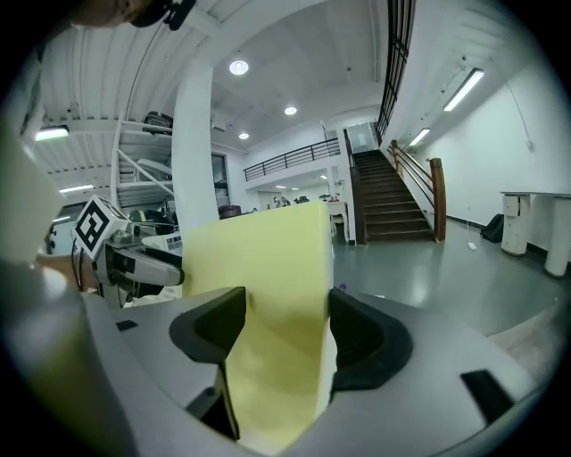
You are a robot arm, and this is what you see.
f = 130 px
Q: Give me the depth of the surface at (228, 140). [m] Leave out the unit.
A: 6.581
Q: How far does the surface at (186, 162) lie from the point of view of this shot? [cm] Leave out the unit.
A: 77.6
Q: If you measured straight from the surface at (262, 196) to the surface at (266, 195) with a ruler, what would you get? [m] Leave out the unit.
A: 0.269
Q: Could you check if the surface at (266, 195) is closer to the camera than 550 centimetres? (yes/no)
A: No
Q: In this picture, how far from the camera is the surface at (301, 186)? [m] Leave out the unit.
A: 7.062
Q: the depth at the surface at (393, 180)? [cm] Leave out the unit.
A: 293.2
